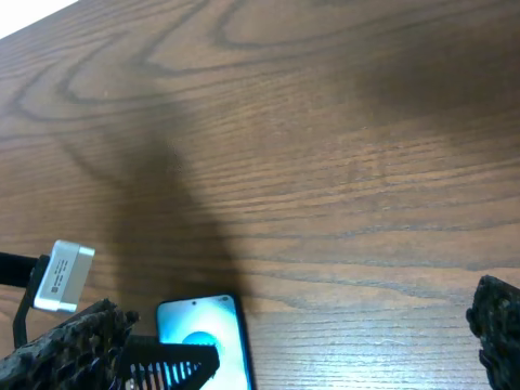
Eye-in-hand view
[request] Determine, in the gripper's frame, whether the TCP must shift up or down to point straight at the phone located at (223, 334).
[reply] down
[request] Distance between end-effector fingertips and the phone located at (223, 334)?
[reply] 20.6 centimeters
